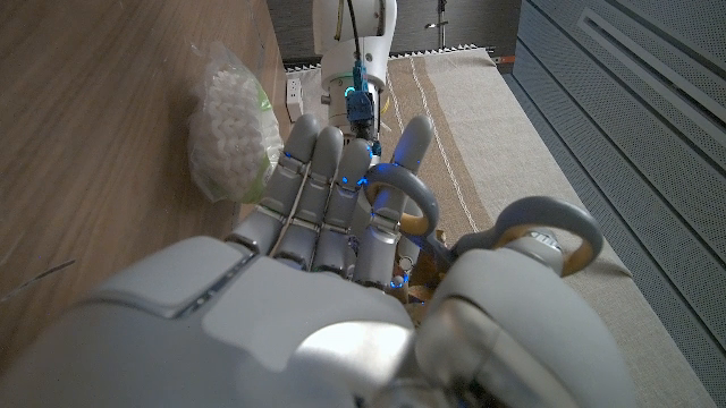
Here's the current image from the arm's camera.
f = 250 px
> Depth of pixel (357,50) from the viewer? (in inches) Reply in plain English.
In this image, the depth of pixel (357,50) is roughly 9.9 in.
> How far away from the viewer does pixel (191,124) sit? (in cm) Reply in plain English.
Pixel (191,124) lies at roughly 28.4 cm from the camera.
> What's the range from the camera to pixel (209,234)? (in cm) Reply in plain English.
In camera coordinates, pixel (209,234) has a depth of 31.7 cm.
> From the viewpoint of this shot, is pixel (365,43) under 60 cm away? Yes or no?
Yes.
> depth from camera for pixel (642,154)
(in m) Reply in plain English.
The distance from the camera to pixel (642,154) is 1.162 m.
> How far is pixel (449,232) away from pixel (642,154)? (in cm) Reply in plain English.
Pixel (642,154) lies at a distance from pixel (449,232) of about 119.8 cm.
